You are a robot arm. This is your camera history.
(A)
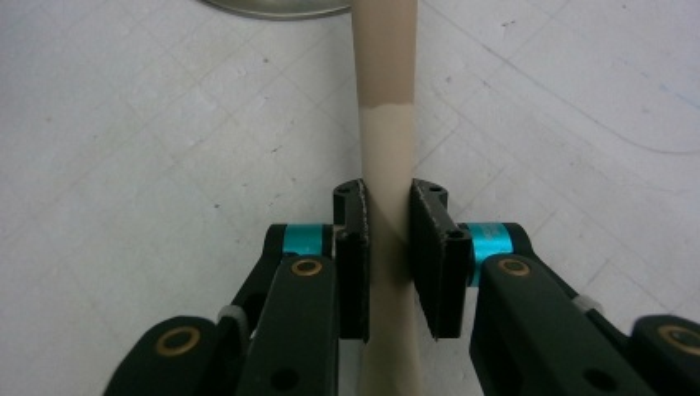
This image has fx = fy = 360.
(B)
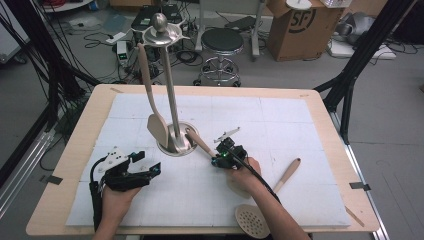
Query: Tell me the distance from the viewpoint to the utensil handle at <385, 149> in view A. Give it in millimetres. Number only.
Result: 85
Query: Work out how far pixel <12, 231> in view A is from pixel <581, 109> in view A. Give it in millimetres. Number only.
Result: 191
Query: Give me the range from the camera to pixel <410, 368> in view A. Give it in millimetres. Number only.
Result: 86
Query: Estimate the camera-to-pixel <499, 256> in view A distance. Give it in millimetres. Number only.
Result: 67
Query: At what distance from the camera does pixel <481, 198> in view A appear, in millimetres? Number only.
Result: 109
